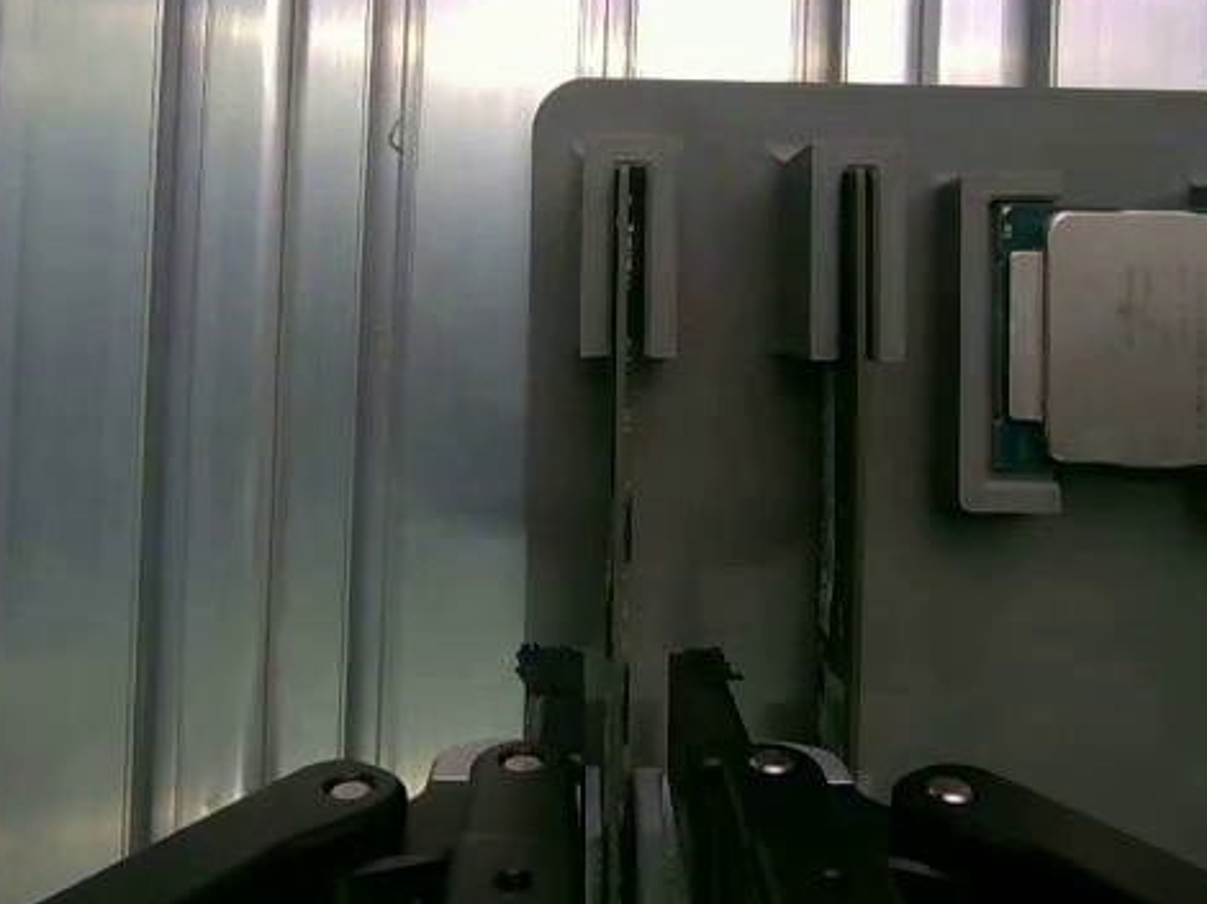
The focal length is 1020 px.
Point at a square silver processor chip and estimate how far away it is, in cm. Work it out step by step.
Position in the image: (1159, 294)
Edge pixels: (1156, 211), (1156, 466)
Size in the image = 466 − 211 = 255 px
Actual size ≈ 4.3 cm
Depth = focal length × actual size ÷ size in the image = 1020 × 4.3 ÷ 255 = 17.2 cm
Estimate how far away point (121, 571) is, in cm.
18.8
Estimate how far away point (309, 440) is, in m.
0.189
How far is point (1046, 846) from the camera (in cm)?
8.8
